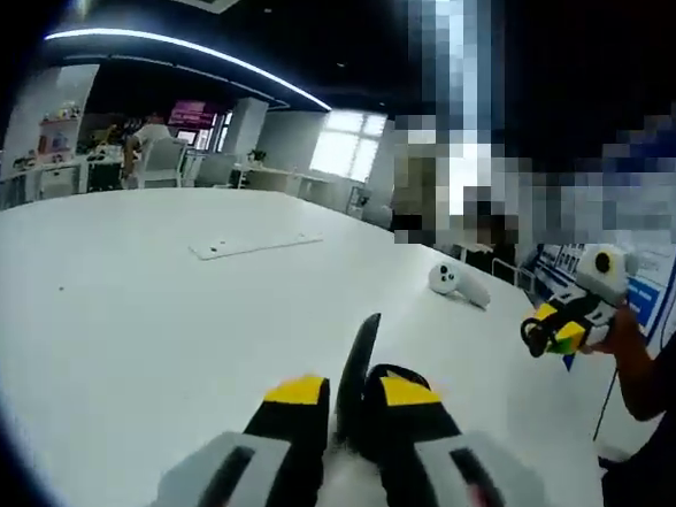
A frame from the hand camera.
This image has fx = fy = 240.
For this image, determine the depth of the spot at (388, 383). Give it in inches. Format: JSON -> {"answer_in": 3.7}
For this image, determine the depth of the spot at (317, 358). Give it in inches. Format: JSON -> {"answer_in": 7.9}
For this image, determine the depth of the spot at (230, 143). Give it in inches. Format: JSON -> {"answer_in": 202.3}
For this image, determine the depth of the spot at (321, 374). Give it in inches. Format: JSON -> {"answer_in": 7.2}
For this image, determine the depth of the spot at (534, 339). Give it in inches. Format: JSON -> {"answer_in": 6.0}
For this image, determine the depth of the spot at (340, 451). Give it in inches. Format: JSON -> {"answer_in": 4.6}
